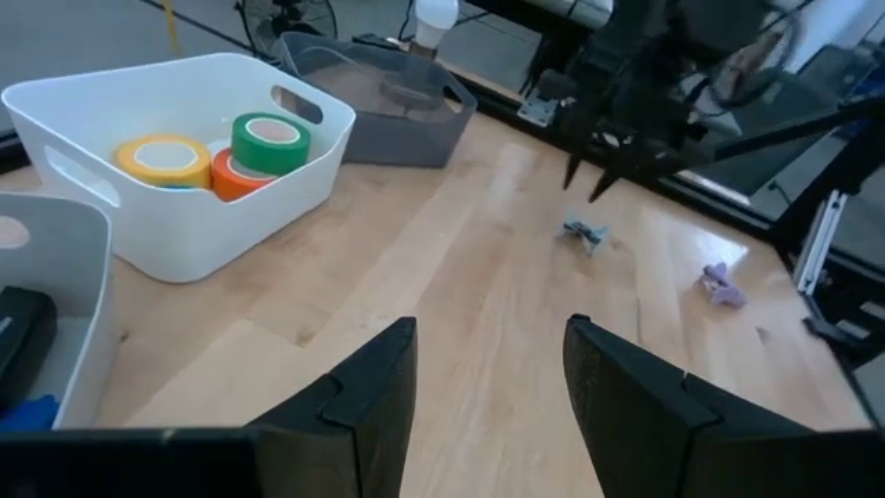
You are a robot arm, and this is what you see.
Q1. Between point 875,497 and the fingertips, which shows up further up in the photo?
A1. the fingertips

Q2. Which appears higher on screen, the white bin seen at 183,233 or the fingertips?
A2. the white bin seen at 183,233

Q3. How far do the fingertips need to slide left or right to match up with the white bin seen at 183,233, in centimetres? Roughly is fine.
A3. 16 cm to the left

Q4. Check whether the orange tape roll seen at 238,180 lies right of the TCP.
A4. no

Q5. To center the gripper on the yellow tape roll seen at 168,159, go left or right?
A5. left

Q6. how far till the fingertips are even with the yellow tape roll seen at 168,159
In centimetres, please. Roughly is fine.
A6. 24 cm

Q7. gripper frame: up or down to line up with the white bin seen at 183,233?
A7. down

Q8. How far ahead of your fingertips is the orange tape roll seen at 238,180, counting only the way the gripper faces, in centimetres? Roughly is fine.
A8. 24 cm

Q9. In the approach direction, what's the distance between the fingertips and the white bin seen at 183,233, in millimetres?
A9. 152 mm

